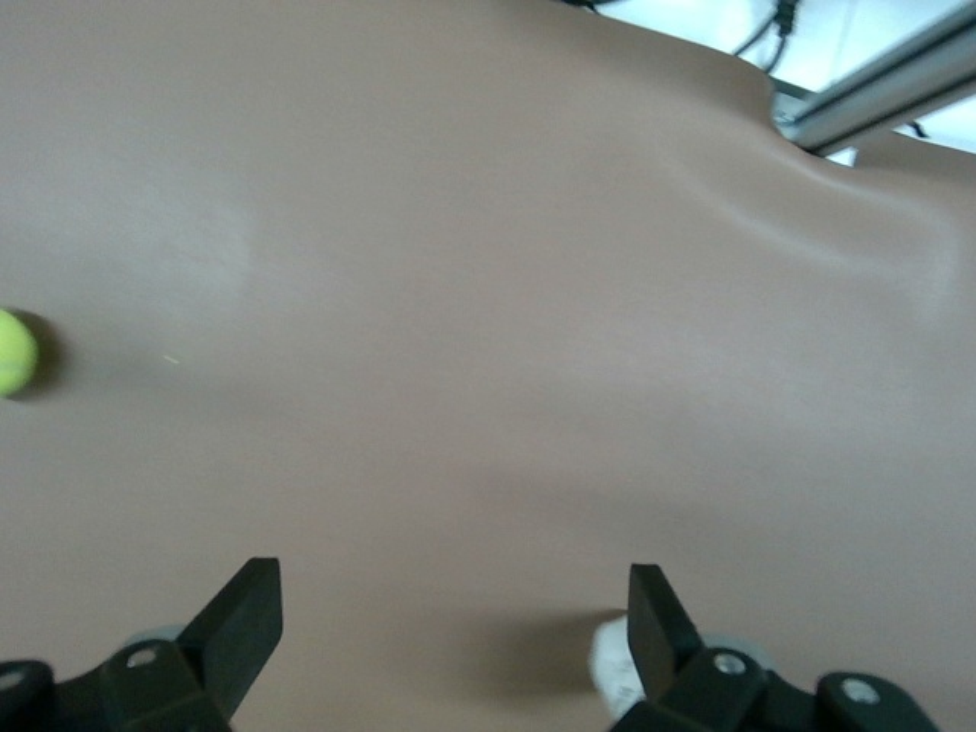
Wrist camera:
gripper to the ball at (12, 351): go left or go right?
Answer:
The ball at (12, 351)? left.
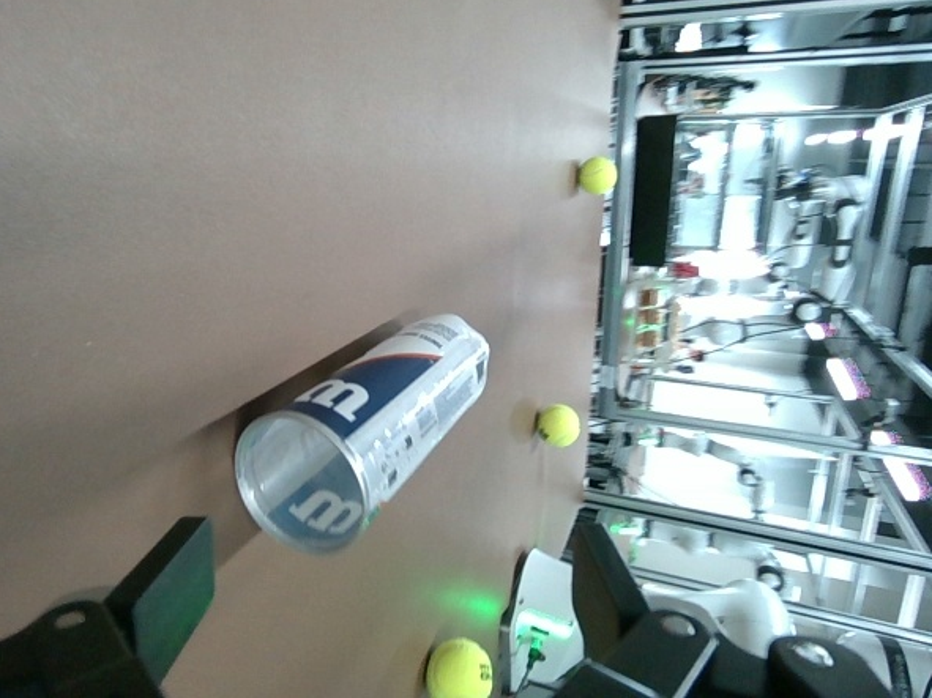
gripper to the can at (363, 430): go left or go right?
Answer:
The can at (363, 430)? left.
